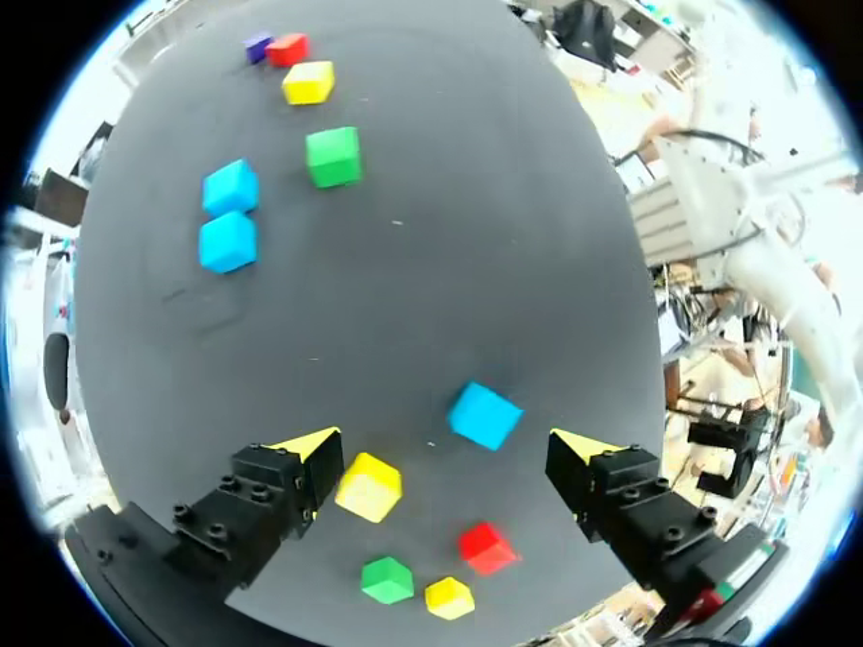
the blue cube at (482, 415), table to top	3.1 centimeters
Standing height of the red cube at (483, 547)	3.0 centimeters
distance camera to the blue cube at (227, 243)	13.3 centimeters
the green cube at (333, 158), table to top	3.1 centimeters
